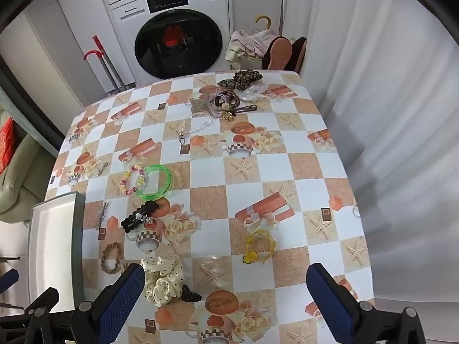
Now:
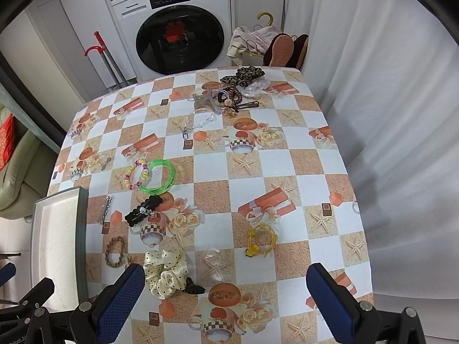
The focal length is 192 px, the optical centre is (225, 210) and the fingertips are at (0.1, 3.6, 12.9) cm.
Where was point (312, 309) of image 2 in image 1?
[311, 316]
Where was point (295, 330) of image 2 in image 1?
[295, 338]
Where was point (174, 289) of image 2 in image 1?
[170, 296]
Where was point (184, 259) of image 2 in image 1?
[180, 266]
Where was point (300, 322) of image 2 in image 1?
[300, 330]
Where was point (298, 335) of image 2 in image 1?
[298, 343]
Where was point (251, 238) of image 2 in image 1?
[248, 245]
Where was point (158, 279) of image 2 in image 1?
[154, 286]
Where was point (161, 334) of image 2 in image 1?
[157, 341]
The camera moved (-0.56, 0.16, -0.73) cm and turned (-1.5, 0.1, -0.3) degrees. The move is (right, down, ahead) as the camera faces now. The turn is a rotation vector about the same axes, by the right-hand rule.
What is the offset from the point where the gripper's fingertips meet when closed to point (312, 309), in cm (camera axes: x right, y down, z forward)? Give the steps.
Match in image 1: (311, 316)
Lens distortion: too large to triangulate
Depth ≈ 27.3 cm
Right of the camera ≈ 14.9 cm
Down from the camera ≈ 16.9 cm
From the fingertips = (right, down, depth) - fingertips = (14.9, 16.9, 27.3) - (0.1, 3.6, 12.9) = (14.8, 13.3, 14.4) cm
Between the fingers? no
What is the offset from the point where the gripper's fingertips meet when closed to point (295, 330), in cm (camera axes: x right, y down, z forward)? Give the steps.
Match in image 1: (295, 338)
Lens distortion: too large to triangulate
Depth ≈ 26.2 cm
Right of the camera ≈ 11.9 cm
Down from the camera ≈ 20.2 cm
From the fingertips = (right, down, depth) - fingertips = (11.9, 20.2, 26.2) - (0.1, 3.6, 12.9) = (11.8, 16.6, 13.3) cm
Between the fingers? no
